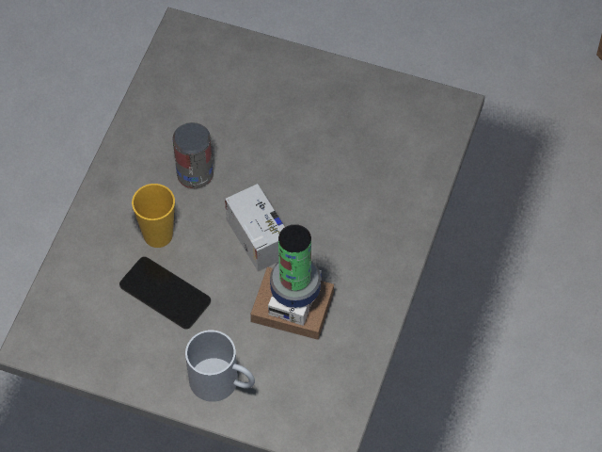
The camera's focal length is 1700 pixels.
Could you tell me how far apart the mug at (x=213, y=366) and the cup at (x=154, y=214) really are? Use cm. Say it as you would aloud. Thirty-one centimetres
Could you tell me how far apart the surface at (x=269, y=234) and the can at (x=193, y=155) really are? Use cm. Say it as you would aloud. Nineteen centimetres
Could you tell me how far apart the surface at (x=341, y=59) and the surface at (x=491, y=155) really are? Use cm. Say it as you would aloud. Seventy-three centimetres
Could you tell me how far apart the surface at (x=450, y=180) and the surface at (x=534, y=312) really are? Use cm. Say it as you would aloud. Sixty-six centimetres
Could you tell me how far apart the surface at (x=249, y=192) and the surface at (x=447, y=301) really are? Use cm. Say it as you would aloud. Eighty-one centimetres
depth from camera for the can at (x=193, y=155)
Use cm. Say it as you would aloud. Two hundred ninety-six centimetres
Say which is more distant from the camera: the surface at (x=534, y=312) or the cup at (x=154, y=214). The surface at (x=534, y=312)
